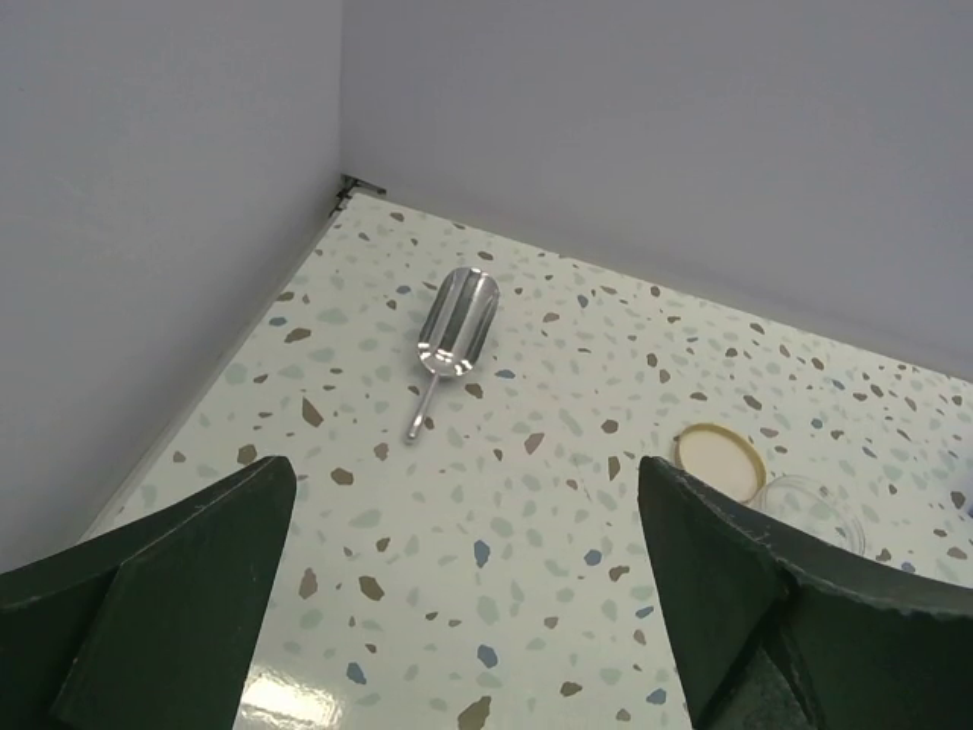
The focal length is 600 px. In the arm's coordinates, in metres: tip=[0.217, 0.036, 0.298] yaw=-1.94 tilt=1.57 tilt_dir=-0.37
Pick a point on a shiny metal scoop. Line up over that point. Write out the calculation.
Shiny metal scoop: at (464, 307)
Where the gripper would land: (386, 722)
Gap right in the picture ≈ 0.030 m
Gap up in the picture ≈ 0.326 m
Picture right, in the arm's axes = (cos(yaw), sin(yaw)) = (cos(-1.94), sin(-1.94)) = (-0.361, -0.933)
Picture up, in the arm's axes = (-sin(yaw), cos(yaw)) = (0.933, -0.361)
Move = gap right · picture right + gap up · picture up = 0.030 · (-0.361, -0.933) + 0.326 · (0.933, -0.361) = (0.293, -0.146) m
New position = tip + move = (0.217, 0.036) + (0.293, -0.146) = (0.510, -0.110) m
Length of the move = √(0.293² + (-0.146)²) = 0.327 m
Lined up already (within 0.02 m)? 0.327 ≥ 0.02, so no
